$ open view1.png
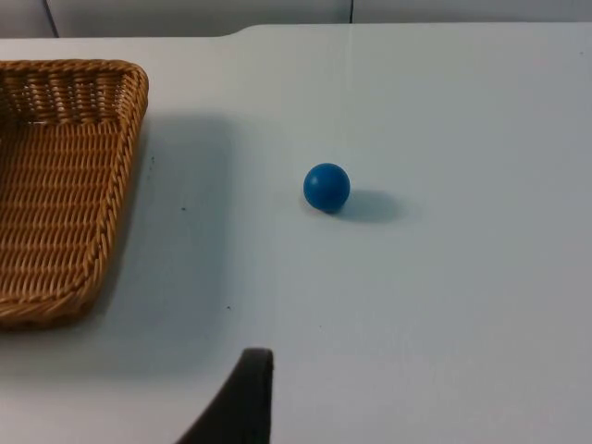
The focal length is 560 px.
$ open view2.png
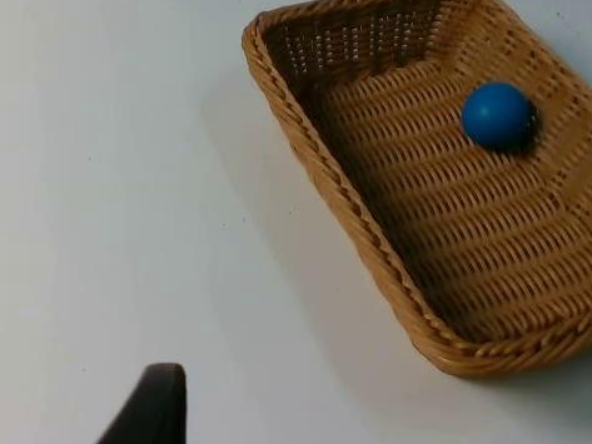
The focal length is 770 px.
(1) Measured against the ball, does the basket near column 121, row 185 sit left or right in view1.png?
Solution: Left.
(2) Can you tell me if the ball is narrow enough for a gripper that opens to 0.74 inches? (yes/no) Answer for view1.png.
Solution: No.
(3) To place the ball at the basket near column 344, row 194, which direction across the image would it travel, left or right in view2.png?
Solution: Left.
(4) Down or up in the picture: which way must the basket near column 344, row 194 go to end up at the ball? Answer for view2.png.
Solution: Up.
